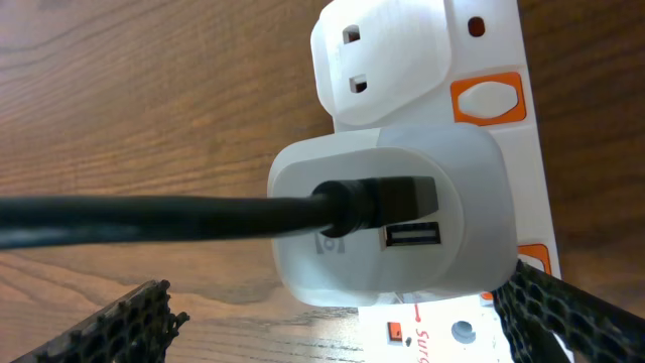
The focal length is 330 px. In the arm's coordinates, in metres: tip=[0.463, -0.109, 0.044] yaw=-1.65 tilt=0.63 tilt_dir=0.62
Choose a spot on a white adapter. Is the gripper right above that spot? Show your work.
White adapter: at (366, 268)
Spot straight below the gripper: (318, 300)
Offset right in the image ≈ 0.015 m
Offset up in the image ≈ 0.011 m
Image right, in the arm's axes = (cos(yaw), sin(yaw)) = (cos(-1.65), sin(-1.65)) = (-0.079, -0.997)
Image up, in the arm's axes = (-sin(yaw), cos(yaw)) = (0.997, -0.079)
Move = offset right × image right + offset up × image up = 0.015 × (-0.079, -0.997) + 0.011 × (0.997, -0.079) = (0.010, -0.016) m
Target = tip + move = (0.463, -0.109) + (0.010, -0.016) = (0.473, -0.125) m
Length of the move = √(0.010² + (-0.016)²) = 0.019 m
Lined up (within 0.02 m)? 0.019 < 0.02, so yes
